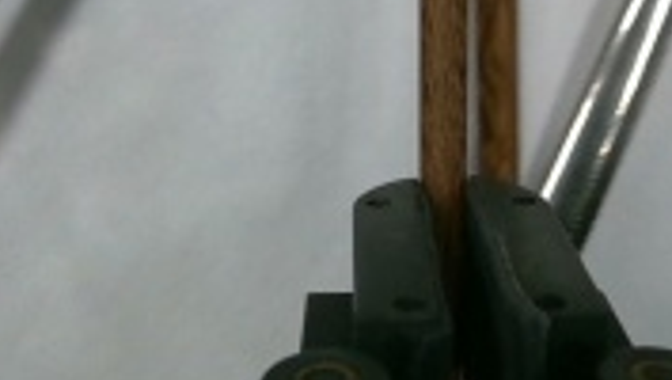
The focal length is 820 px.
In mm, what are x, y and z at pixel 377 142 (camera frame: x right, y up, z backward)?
(7, 7, -127)

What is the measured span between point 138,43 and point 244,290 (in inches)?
1.66

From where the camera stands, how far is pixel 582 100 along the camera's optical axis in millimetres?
125

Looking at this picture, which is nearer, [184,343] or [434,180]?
[434,180]

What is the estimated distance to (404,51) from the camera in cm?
12.5

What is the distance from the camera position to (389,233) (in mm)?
92

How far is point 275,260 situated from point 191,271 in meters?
0.013

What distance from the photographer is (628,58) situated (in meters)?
0.125

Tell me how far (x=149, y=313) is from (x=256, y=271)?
0.018 metres

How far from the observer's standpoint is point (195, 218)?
130 millimetres

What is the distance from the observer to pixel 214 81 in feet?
0.426

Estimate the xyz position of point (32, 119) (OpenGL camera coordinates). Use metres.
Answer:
(-0.048, 0.011, -0.132)

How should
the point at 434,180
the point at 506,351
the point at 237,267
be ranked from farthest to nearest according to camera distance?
the point at 237,267
the point at 434,180
the point at 506,351

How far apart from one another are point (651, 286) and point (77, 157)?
0.092 m

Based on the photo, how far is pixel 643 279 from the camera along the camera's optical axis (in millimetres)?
125

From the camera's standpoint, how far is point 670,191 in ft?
0.409

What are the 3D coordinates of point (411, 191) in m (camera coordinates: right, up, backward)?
(0.010, 0.000, -0.106)

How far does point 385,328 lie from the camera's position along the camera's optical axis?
0.075 meters

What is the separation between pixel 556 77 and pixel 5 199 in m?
0.089

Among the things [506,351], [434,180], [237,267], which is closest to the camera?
[506,351]

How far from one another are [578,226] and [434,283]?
0.172 feet
